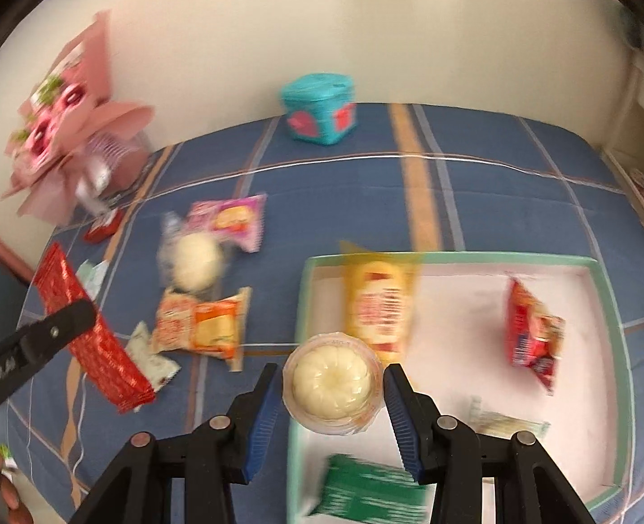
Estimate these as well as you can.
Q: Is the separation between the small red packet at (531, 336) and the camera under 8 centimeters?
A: No
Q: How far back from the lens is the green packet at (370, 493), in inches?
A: I'd estimate 4.9 inches.
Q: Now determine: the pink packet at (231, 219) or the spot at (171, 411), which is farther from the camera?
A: The pink packet at (231, 219) is deeper.
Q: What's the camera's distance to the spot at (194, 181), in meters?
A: It's roughly 0.370 meters from the lens.
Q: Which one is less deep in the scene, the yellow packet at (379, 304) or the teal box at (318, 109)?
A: The yellow packet is nearer.
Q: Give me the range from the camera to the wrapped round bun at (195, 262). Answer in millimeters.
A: Its depth is about 233 millimeters.
